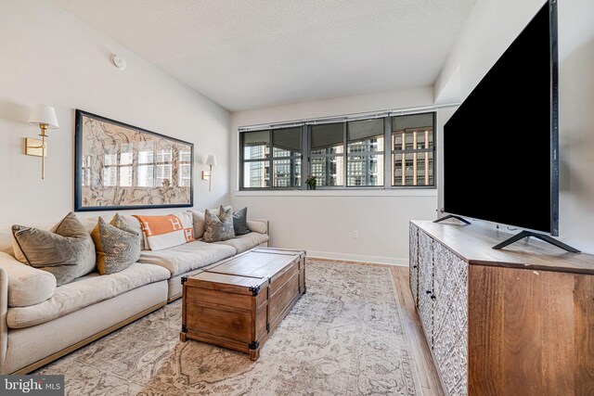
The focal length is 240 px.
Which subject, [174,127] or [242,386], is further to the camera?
[174,127]

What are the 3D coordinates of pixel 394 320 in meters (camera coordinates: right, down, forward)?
(0.84, 1.05, 2.03)

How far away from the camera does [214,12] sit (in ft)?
7.33

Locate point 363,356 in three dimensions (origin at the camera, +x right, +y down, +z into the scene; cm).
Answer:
(44, 105, 158)

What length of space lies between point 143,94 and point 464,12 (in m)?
3.63

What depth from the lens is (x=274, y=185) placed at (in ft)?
15.2

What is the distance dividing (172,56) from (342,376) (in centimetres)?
368

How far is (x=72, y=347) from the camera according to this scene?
61.0 inches

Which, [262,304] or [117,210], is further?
[117,210]

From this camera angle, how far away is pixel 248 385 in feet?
4.34

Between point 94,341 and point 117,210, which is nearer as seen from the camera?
point 94,341

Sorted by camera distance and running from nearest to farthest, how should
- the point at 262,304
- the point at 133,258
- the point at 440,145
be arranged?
the point at 262,304, the point at 133,258, the point at 440,145

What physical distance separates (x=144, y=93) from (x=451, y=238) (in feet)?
12.0

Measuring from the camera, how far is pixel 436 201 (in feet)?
11.6

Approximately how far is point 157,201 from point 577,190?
3.80 m

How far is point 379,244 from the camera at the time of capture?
12.5 feet

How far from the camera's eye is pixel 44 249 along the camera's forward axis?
1616 mm

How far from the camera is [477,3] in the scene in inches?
82.5

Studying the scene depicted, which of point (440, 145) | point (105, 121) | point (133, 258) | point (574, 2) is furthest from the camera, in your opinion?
point (440, 145)

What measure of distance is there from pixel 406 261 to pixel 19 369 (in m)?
3.99

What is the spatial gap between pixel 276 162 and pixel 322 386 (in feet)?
12.4

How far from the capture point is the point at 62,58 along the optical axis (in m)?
2.24

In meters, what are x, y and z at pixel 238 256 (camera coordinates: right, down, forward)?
(-0.58, 0.59, 2.39)
